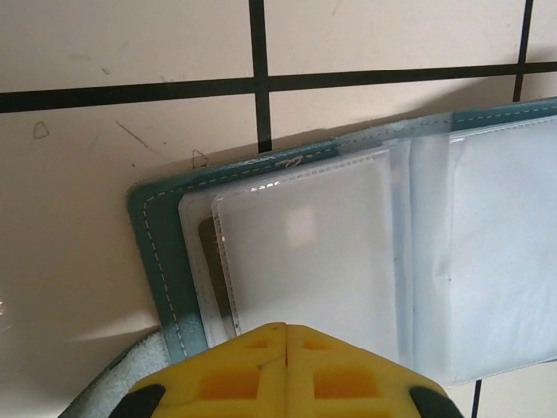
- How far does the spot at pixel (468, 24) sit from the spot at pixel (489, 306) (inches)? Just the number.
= 3.8
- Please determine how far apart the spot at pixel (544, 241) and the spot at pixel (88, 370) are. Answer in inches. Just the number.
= 5.8
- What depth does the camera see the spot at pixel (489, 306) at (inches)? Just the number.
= 5.5
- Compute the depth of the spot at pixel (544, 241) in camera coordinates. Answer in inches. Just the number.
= 5.3
